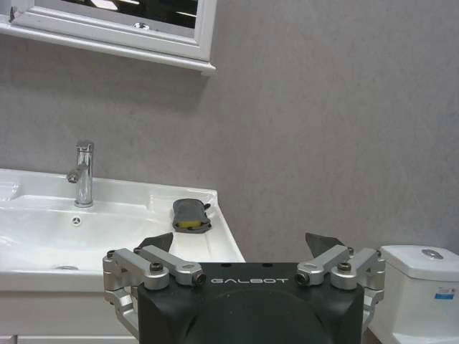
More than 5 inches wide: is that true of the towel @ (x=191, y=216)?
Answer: no
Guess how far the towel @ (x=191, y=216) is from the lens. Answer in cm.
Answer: Roughly 76.6 centimetres from the viewpoint.
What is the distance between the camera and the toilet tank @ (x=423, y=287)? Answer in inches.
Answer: The depth is 38.6 inches.
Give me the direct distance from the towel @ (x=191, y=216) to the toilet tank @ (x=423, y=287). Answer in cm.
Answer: That's roughly 86.9 centimetres.
